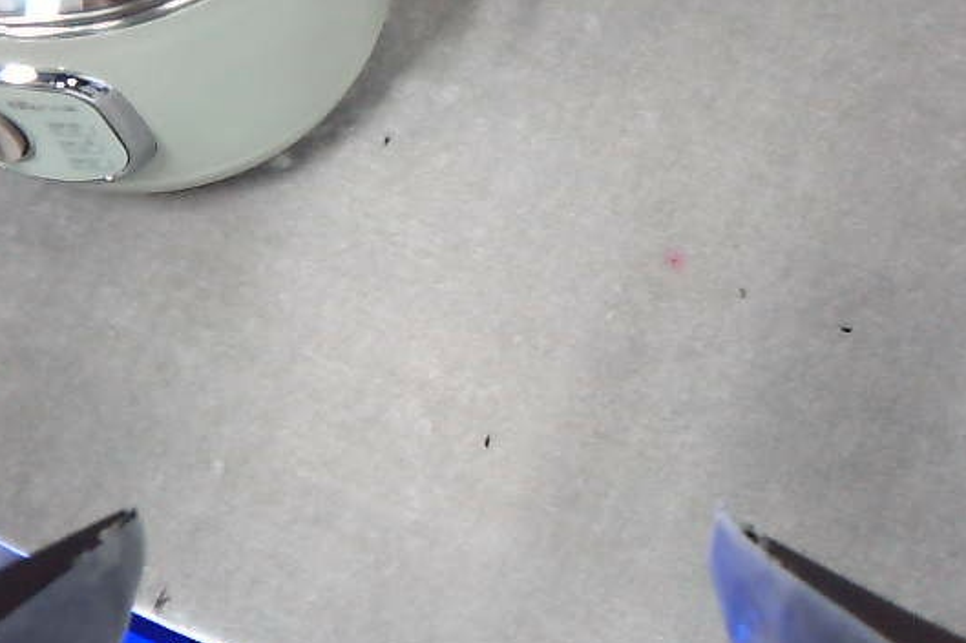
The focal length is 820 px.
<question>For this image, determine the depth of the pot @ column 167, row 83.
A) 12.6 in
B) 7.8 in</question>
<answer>A)</answer>
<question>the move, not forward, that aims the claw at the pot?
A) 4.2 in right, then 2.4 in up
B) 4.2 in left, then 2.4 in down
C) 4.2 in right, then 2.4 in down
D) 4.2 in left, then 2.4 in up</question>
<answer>D)</answer>
